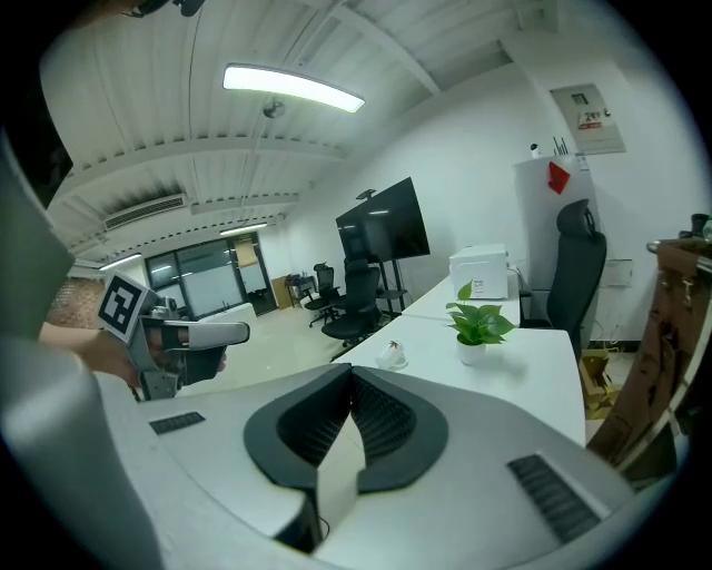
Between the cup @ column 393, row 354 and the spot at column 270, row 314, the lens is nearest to the cup @ column 393, row 354.
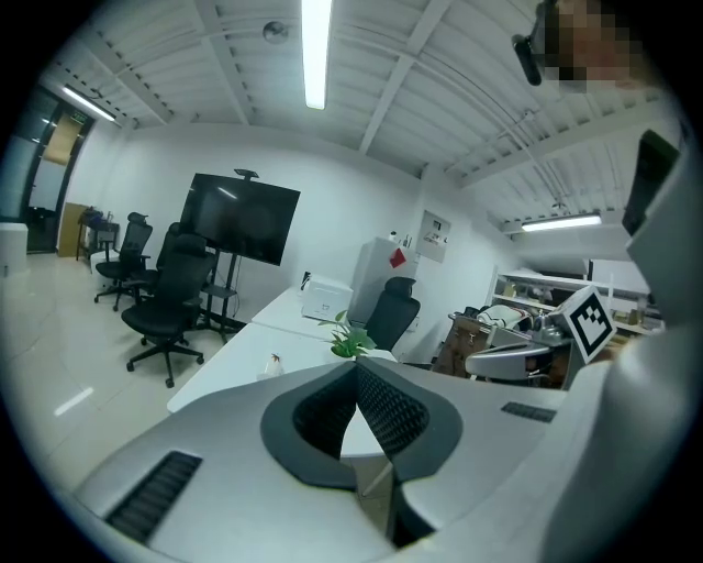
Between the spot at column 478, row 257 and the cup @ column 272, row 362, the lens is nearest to the cup @ column 272, row 362.
